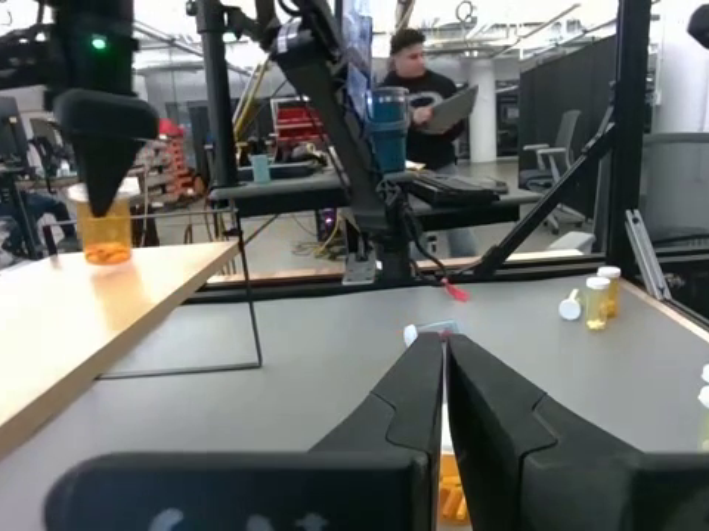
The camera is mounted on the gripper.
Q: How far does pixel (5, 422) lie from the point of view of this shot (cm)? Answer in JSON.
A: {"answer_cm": 27.4}
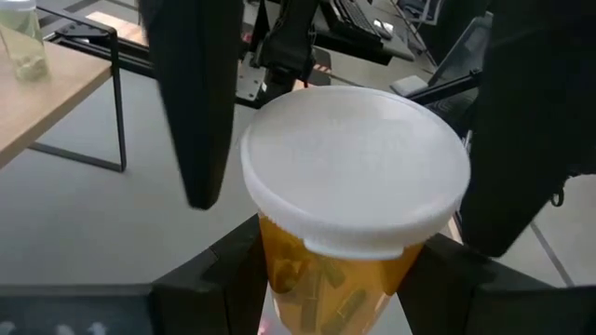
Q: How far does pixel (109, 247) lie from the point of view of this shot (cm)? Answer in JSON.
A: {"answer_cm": 30.9}
